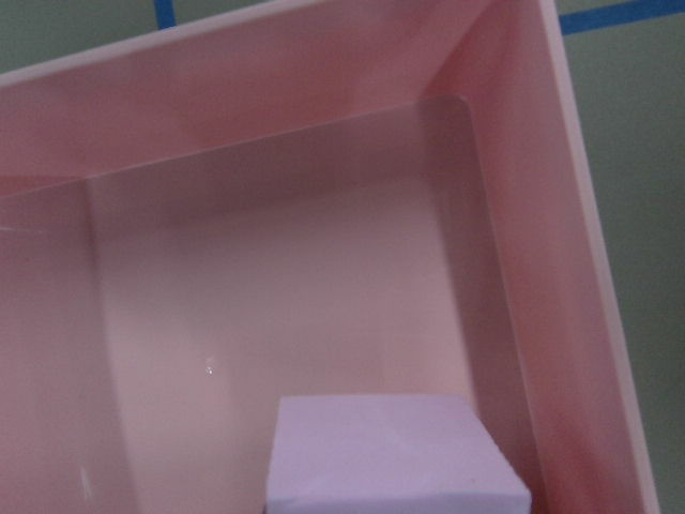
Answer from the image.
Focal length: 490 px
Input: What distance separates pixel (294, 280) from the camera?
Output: Approx. 25.2 centimeters.
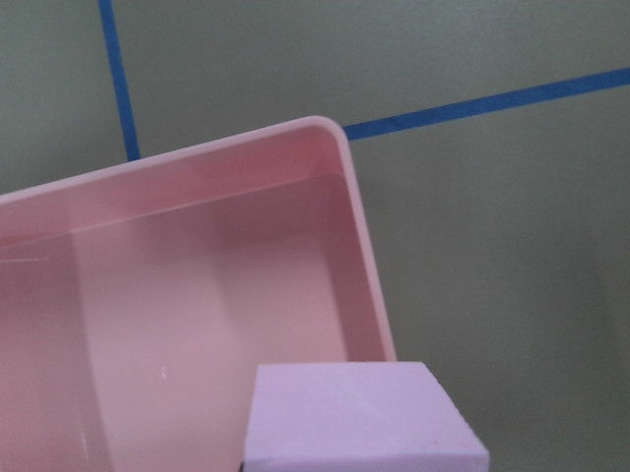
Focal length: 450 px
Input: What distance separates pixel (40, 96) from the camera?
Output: Approx. 32.8 centimeters.
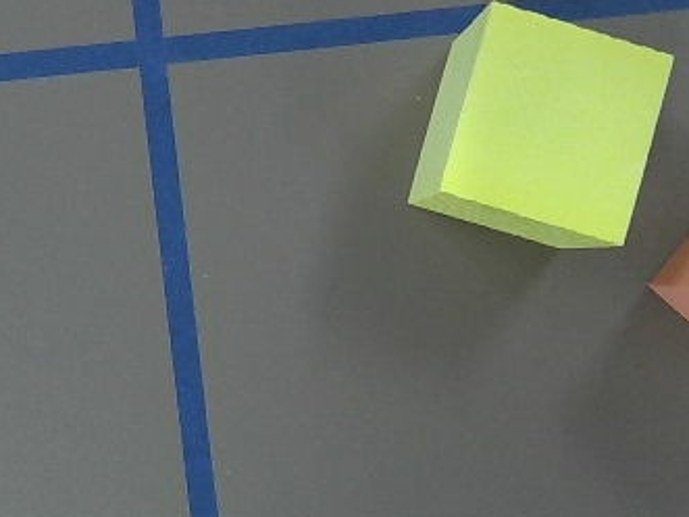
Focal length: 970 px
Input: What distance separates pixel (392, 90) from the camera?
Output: Approx. 36.2 centimeters.
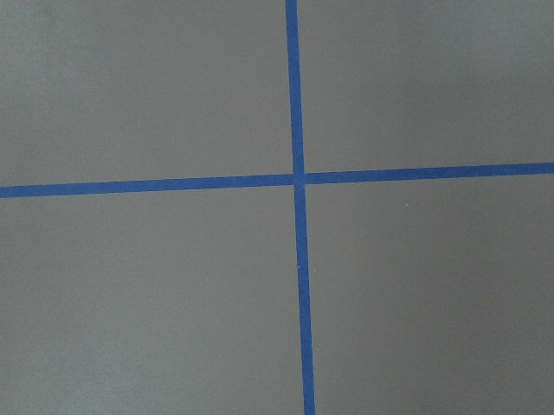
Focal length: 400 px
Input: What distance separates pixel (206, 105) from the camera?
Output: Approx. 36.0 centimeters.
